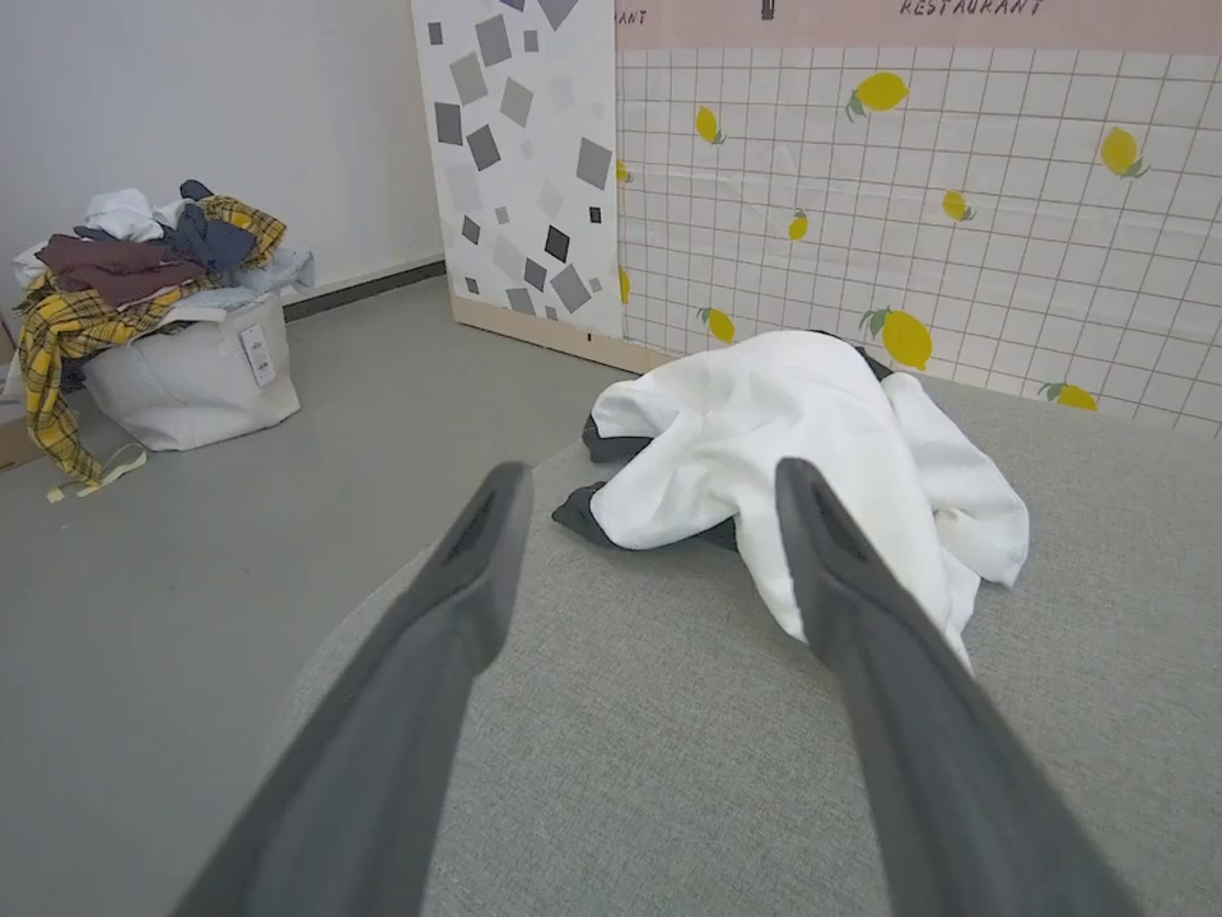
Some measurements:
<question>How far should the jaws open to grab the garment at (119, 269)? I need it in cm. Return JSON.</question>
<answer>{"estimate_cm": 10.2}</answer>
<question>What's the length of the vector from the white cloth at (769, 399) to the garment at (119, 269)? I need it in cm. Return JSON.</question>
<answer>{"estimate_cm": 114.7}</answer>
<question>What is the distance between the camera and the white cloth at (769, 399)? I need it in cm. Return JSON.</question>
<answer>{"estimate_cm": 29.9}</answer>
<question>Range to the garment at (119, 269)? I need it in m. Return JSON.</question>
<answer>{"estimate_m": 0.979}</answer>
